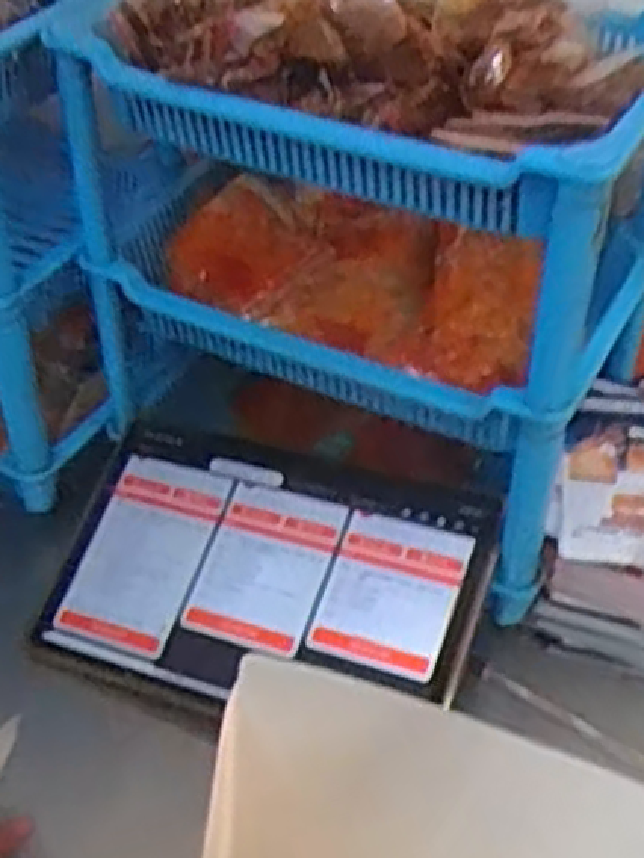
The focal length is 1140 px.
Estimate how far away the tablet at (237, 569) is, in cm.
68.5
